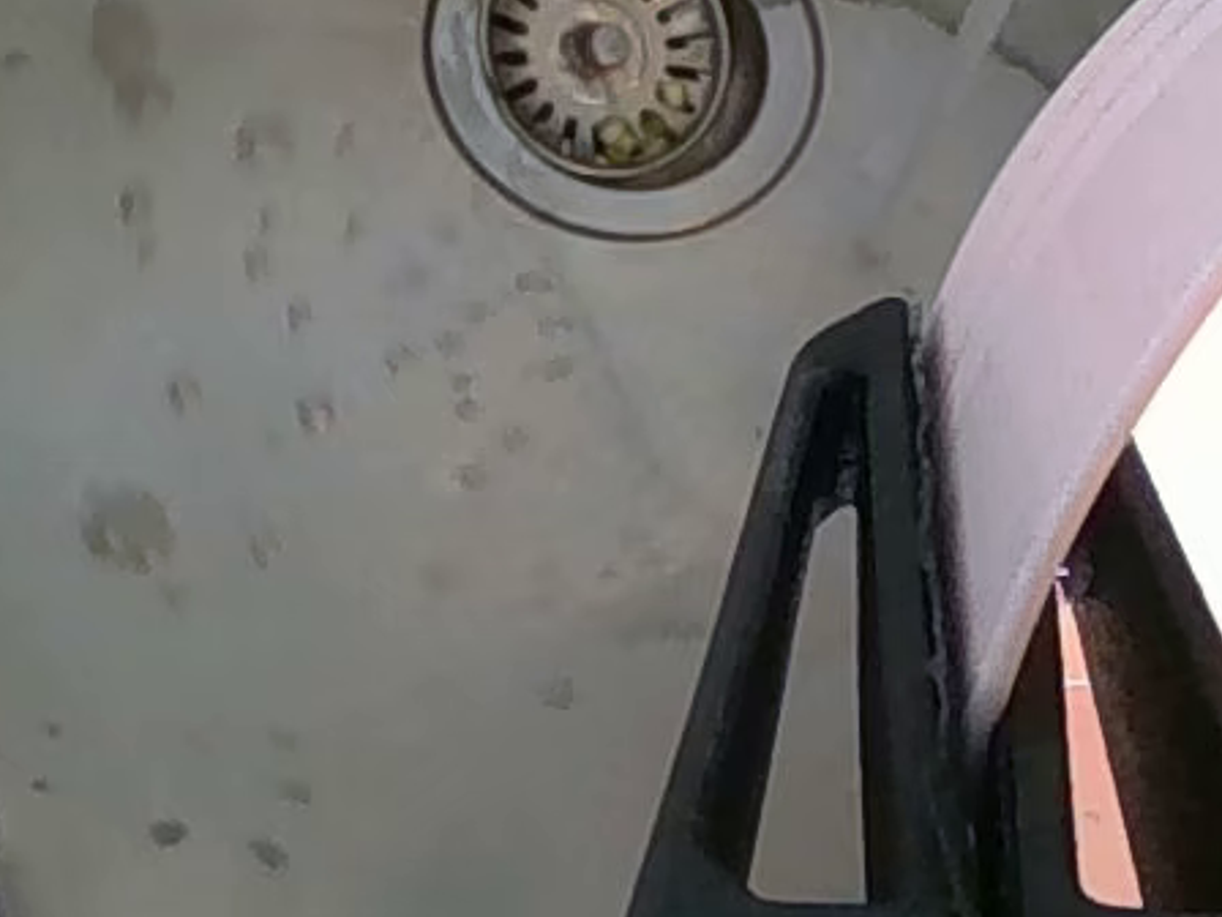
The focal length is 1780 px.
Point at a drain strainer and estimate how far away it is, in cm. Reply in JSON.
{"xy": [620, 34], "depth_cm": 51.9}
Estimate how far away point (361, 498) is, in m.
0.481
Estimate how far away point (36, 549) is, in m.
0.464
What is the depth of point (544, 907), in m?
0.466
